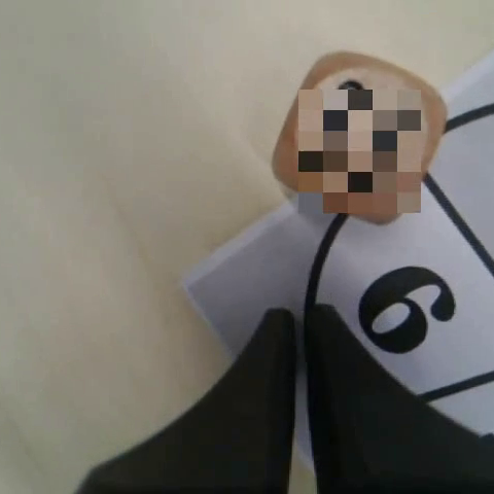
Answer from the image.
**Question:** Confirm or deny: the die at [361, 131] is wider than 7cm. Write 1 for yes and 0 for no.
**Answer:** 0

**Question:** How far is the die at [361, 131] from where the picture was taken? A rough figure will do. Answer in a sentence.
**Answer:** The distance between the lens and the die at [361, 131] is 10cm.

